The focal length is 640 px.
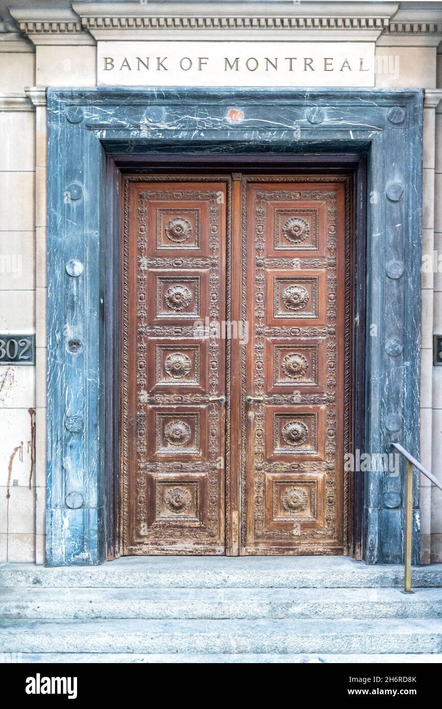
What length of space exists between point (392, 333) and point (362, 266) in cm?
61

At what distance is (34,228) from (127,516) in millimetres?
2509

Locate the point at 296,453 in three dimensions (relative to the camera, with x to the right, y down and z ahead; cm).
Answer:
(64, 84, 541)

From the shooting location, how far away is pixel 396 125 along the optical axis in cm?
508

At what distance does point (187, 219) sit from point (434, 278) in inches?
83.0

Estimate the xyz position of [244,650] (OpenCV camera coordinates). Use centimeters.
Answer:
(16, 204, 439)

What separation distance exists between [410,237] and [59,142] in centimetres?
289

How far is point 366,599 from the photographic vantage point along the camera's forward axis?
4746mm

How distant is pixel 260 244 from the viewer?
5.41m

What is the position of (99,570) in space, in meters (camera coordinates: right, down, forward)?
(-0.95, 1.69, 4.98)

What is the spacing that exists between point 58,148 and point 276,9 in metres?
2.02

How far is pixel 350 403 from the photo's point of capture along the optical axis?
17.6 feet

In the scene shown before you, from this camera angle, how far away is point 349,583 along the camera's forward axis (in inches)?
195

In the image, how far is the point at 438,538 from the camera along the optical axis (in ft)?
17.1

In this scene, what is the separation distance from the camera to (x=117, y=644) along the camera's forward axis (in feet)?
14.5

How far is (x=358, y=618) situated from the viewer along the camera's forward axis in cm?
472

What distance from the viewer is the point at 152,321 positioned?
213 inches

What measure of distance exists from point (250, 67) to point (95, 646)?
4496 millimetres
